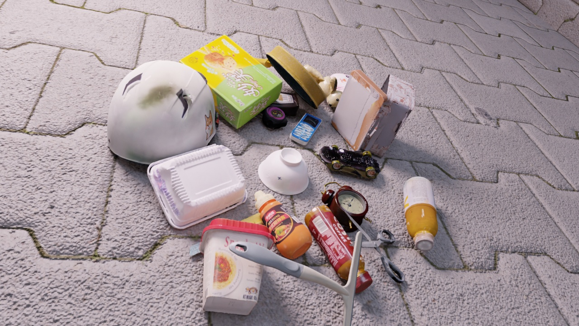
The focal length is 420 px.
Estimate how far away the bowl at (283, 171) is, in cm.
91.5
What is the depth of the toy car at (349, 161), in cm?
100.5
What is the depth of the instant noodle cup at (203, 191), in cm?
78.6
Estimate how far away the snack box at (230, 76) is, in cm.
102.5
